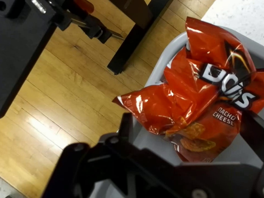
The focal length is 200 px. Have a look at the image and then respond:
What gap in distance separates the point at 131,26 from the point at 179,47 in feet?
3.087

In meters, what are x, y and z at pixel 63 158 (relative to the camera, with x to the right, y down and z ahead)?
(-0.033, 0.029, 0.102)

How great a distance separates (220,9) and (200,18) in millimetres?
890

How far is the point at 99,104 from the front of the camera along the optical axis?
121.1 cm

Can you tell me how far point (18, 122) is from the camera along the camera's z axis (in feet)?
4.451

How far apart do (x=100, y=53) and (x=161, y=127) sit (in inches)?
40.55

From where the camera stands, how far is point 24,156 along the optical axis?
1.397 metres

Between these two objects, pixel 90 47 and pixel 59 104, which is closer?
pixel 90 47

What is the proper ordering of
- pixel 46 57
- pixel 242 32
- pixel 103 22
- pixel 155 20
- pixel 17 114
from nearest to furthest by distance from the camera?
pixel 242 32 < pixel 155 20 < pixel 103 22 < pixel 46 57 < pixel 17 114

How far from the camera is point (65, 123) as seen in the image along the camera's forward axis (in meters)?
1.286

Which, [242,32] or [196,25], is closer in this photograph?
[196,25]

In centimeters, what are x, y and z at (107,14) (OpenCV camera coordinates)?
(-13.3, -45.9, 110.6)

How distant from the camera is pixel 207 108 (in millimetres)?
178

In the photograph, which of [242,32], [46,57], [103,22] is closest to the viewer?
[242,32]

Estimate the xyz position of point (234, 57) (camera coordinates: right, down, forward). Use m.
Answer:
(0.082, -0.033, 0.154)

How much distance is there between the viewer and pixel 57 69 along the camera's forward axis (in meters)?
1.228

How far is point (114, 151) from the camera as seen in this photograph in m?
0.104

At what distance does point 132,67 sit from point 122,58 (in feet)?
0.322

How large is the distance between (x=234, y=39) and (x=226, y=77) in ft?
0.118

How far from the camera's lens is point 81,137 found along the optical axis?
1.277m

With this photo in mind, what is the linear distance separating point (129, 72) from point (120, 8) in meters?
0.545

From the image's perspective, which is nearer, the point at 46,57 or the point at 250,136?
the point at 250,136

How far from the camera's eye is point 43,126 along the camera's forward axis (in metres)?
1.323
